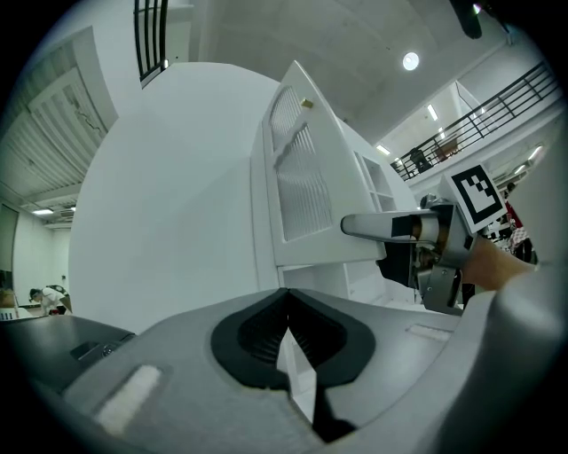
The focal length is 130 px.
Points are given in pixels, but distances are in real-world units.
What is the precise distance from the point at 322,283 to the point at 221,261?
19.01 inches

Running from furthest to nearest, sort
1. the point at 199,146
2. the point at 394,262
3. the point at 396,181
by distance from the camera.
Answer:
the point at 396,181
the point at 199,146
the point at 394,262

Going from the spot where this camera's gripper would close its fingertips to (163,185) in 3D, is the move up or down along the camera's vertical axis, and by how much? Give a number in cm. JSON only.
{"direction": "up", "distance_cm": 24.7}

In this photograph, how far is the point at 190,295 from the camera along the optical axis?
45.2 centimetres

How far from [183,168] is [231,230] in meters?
0.426

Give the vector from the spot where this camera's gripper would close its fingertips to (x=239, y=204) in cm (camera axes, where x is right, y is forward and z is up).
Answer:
(-23.2, 52.8, 15.6)

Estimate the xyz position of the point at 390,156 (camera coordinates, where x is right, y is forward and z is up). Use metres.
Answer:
(3.967, 3.958, 2.588)

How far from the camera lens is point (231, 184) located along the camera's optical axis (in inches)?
25.52

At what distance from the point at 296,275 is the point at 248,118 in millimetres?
1113

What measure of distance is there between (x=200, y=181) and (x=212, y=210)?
17.4 centimetres

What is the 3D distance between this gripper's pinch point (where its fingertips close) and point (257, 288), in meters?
0.528

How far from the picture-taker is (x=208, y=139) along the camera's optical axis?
0.662 m

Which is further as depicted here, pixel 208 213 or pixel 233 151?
pixel 233 151

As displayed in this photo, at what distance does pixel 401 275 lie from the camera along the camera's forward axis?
136 millimetres

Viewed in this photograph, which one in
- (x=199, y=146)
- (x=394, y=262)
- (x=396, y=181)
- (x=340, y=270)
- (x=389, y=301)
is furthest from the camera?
(x=396, y=181)

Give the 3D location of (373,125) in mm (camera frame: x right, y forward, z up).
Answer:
(3028, 3461, 3416)

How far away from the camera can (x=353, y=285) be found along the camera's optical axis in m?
0.771

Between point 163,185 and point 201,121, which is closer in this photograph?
point 163,185

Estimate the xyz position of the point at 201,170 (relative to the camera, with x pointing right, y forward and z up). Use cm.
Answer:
(-43.4, 60.4, 28.3)

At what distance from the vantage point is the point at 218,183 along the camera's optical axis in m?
0.625

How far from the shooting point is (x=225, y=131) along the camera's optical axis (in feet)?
2.365

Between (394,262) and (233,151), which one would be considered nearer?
(394,262)

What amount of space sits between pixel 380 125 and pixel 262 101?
4.778 meters

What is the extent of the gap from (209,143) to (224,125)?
0.199 metres

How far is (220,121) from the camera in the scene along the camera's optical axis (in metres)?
0.730

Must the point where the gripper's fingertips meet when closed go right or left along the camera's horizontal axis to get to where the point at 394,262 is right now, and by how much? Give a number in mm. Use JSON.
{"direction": "right", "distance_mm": 136}

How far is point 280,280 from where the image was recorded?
0.377 meters
